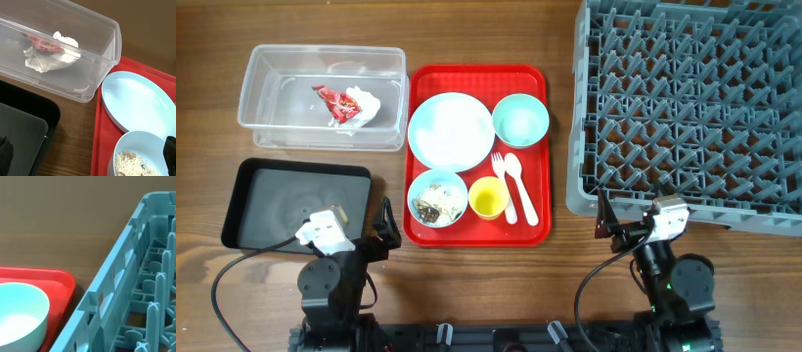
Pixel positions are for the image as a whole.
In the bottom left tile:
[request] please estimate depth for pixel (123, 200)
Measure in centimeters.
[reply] Roughly 60.4cm.
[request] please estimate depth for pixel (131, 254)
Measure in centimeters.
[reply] Roughly 39.5cm.
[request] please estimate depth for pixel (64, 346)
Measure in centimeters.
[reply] Roughly 22.1cm.
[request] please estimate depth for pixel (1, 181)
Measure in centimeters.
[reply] Roughly 63.9cm.
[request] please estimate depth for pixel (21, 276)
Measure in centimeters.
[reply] Roughly 50.3cm.
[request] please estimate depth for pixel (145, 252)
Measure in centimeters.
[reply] Roughly 50.2cm.
